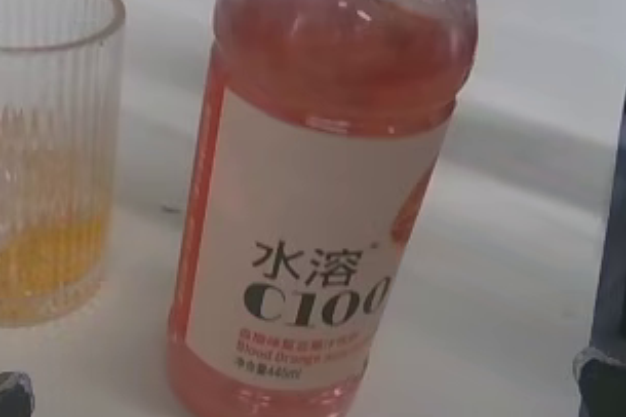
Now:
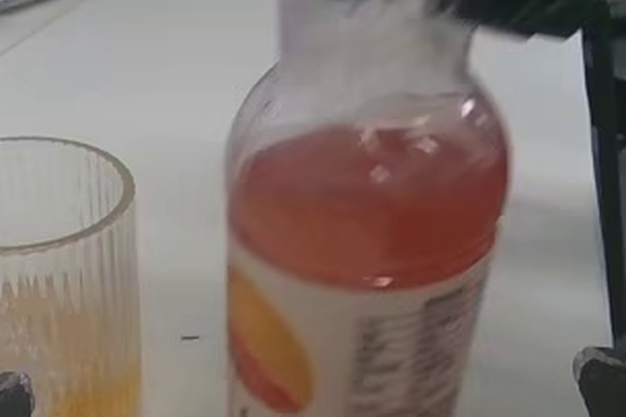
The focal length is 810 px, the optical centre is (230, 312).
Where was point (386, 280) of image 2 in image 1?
[345, 124]
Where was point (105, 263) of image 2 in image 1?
[84, 89]
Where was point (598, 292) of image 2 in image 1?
[595, 241]
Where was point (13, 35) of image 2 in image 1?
out of view
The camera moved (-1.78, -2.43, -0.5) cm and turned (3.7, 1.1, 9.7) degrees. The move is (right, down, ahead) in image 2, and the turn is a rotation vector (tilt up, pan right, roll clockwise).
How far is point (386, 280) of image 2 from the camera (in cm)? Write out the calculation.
Same point in image 1: (345, 124)
Lens distortion: small
Corrected for the turn = (345, 124) rotated by (-3.7, -1.1, -9.7) degrees = (299, 163)
Parallax in y = 163 − 280 = -117 px
Pixels from centre = 163 − 312 = -149 px
Depth = (focal length × move down − pixels from centre × move ahead) / parallax = (810 × (-2.43) − (-149) × (-0.5)) / (-117) = (-1968.3 − 74.5) / (-117) = -2042.8 / (-117) = 17.5 cm
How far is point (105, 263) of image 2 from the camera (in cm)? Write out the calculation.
Same point in image 1: (84, 89)
Lens distortion: small
Corrected for the turn = (84, 89) rotated by (-3.7, -1.1, -9.7) degrees = (39, 172)
Parallax in y = 172 − 263 = -91 px
Pixels from centre = 172 − 312 = -140 px
Depth = (focal length × move down − pixels from centre × move ahead) / parallax = (810 × (-2.43) − (-140) × (-0.5)) / (-91) = (-1968.3 − 70) / (-91) = -2038.3 / (-91) = 22.4 cm
